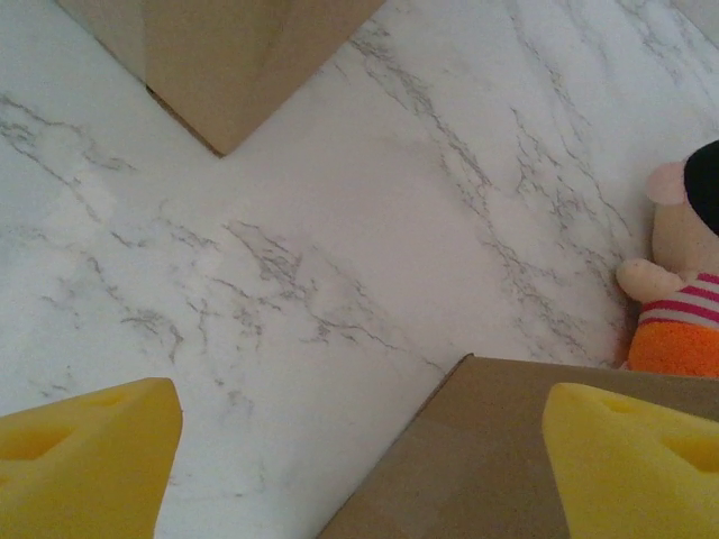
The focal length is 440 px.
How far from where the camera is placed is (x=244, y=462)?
183 millimetres

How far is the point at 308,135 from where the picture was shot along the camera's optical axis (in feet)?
0.692

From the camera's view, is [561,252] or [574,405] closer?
[574,405]

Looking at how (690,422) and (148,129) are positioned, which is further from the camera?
(148,129)

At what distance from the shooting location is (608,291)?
0.280 meters

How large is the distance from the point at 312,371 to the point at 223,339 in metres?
0.042

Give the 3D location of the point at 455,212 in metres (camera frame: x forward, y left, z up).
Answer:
(0.240, -0.053, 0.030)

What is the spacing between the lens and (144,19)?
0.457 ft

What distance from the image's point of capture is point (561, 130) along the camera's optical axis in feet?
0.920

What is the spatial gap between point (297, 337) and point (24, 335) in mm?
102

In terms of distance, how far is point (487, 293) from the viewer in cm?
24.2

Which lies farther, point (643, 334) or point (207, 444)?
point (643, 334)

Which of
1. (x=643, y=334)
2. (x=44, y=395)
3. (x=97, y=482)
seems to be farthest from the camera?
(x=643, y=334)

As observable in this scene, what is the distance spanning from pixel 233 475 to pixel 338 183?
13.8 cm

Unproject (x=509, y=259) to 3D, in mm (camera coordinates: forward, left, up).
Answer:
(251, -87, 4)

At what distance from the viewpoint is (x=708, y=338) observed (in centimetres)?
22.9

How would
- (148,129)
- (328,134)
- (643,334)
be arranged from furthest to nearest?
(643,334) > (328,134) > (148,129)

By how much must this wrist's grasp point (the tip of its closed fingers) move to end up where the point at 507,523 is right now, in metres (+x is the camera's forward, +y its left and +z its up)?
(0.037, -0.044, -0.048)

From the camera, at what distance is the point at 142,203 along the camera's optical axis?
0.587 ft

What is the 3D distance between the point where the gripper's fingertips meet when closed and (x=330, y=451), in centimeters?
11.6

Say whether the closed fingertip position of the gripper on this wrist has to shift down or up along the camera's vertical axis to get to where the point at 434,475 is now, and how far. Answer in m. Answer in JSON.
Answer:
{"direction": "down", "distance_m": 0.051}

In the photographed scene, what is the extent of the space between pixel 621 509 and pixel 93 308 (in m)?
0.176

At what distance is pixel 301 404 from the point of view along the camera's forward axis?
0.195 m

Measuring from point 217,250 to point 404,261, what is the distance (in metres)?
0.092

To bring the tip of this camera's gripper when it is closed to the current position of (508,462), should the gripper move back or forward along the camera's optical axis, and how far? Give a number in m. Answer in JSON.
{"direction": "forward", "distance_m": 0.056}

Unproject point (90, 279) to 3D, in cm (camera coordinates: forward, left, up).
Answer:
(16.8, 10.3, -0.4)

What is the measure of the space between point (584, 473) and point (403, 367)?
139 mm
